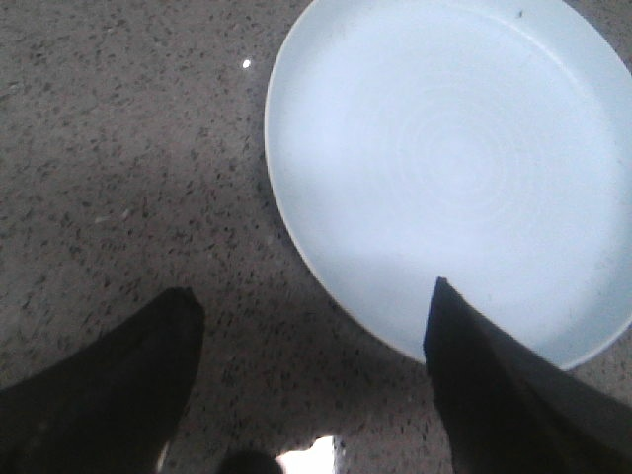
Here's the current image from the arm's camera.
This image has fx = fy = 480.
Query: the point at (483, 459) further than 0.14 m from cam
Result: No.
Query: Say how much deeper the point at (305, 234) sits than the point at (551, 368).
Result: 0.109 m.
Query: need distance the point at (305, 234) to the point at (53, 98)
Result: 0.116 m.
